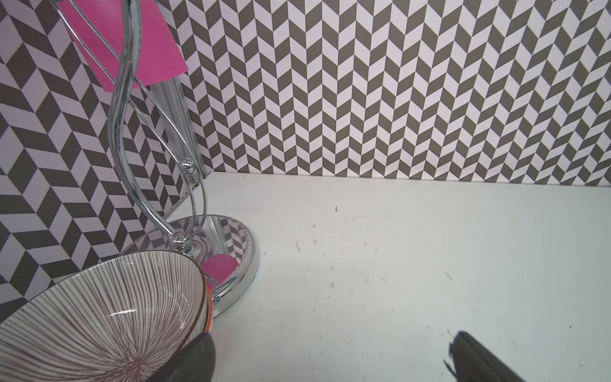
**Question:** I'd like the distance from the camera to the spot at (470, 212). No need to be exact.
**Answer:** 391 millimetres

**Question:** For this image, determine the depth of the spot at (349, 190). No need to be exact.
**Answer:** 456 millimetres

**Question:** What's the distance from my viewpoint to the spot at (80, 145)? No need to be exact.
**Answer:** 368 millimetres

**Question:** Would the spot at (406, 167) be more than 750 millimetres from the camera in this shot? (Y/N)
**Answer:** N

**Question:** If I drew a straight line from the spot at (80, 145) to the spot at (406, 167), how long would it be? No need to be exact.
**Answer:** 566 millimetres

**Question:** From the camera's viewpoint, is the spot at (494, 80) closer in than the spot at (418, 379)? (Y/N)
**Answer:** N

